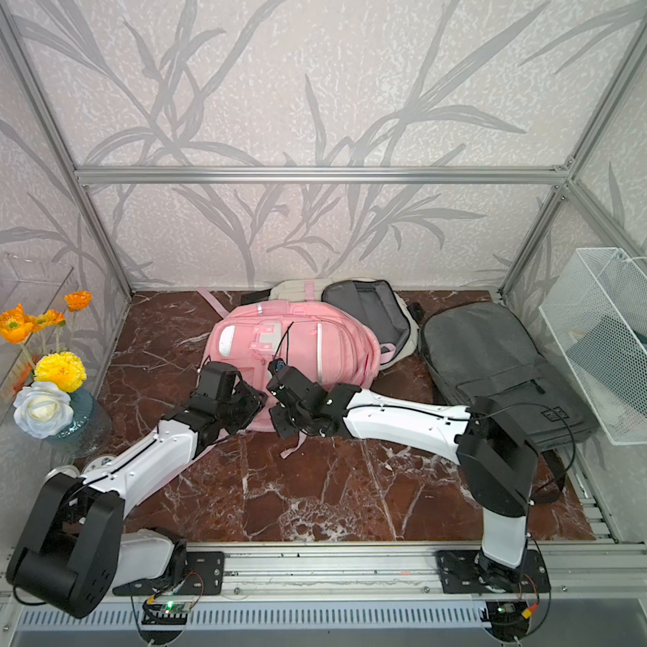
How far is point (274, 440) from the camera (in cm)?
92.2
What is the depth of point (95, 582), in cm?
42.3
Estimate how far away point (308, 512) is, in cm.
82.5
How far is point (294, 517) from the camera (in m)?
0.82
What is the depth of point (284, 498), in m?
0.84
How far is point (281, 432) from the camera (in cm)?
76.6
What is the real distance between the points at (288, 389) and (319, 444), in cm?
31.4
